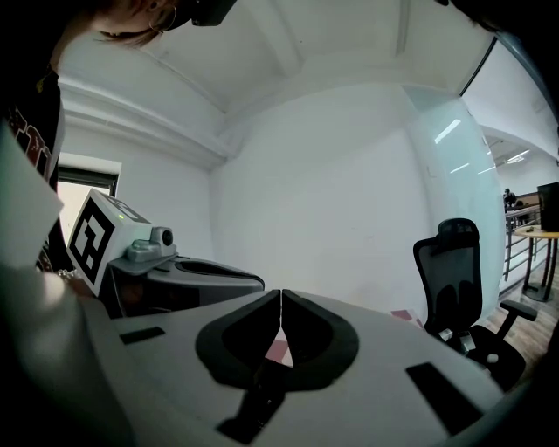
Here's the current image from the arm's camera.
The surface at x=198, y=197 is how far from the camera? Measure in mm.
1535 mm.
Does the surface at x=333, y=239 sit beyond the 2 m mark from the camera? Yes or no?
No.
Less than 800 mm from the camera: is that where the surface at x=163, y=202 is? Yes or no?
No.
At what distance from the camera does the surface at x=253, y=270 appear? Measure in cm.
133.8 cm.
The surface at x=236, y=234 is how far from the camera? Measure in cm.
144.8 cm.
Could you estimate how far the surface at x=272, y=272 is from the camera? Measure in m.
1.252 m.
